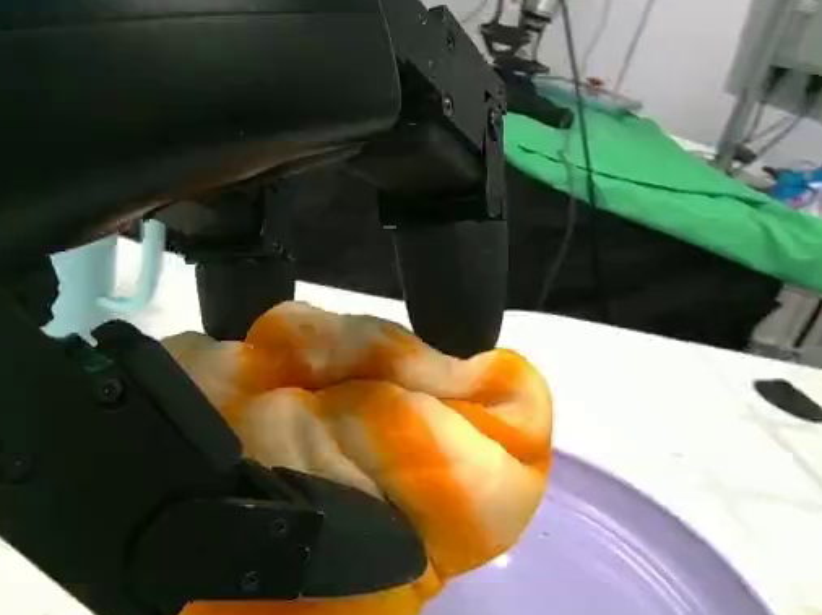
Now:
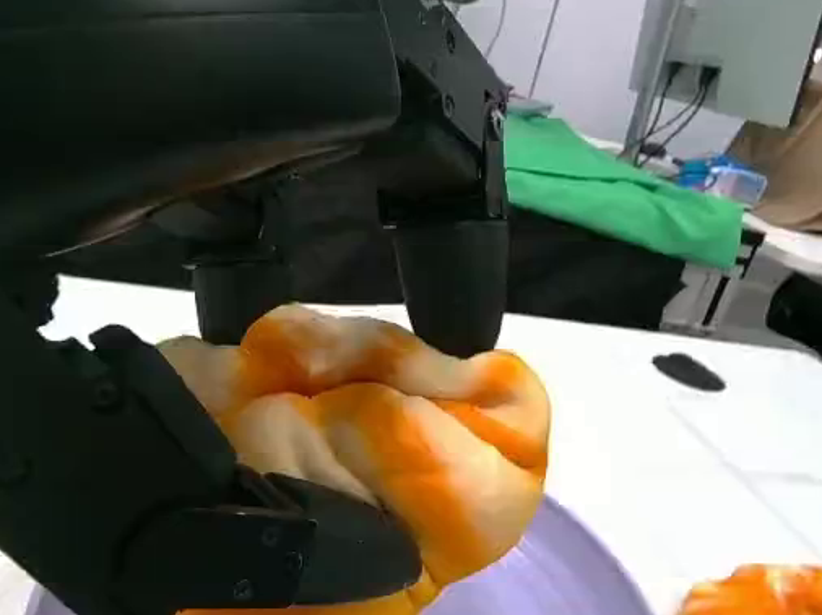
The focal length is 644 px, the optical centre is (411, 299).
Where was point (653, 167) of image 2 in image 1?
[746, 177]
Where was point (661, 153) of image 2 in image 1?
[754, 160]
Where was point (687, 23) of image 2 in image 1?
[799, 28]
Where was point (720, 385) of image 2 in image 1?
out of view
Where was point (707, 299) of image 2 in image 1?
[801, 321]
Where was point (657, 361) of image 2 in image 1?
[756, 386]
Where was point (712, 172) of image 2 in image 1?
[811, 187]
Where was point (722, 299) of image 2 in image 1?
[816, 322]
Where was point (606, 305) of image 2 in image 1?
[698, 320]
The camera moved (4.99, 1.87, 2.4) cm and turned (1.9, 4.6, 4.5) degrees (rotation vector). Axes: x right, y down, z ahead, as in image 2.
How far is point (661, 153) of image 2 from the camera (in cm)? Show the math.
Match in image 1: (754, 160)
Lens distortion: small
Without the rotation = (754, 160) rotated by (-1.9, -4.6, -4.5) degrees = (678, 164)
Disparity in x = 678 - 661 = 17 px
Pixels from centre = 678 - 411 = 267 px
Depth = (focal length * move right - pixels from centre * move ahead) / disparity = (644 * 4.99 - 267 * 2.4) / 17 = (3213.56 - 640.8) / 17 = 2572.76 / 17 = 151.3 cm
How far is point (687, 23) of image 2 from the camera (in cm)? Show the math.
Match in image 1: (799, 28)
Lens distortion: small
Without the rotation = (799, 28) rotated by (-1.9, -4.6, -4.5) degrees = (707, 38)
Disparity in x = 707 - 687 = 20 px
Pixels from centre = 707 - 411 = 296 px
Depth = (focal length * move right - pixels from centre * move ahead) / disparity = (644 * 4.99 - 296 * 2.4) / 20 = (3213.56 - 710.4) / 20 = 2503.16 / 20 = 125.2 cm
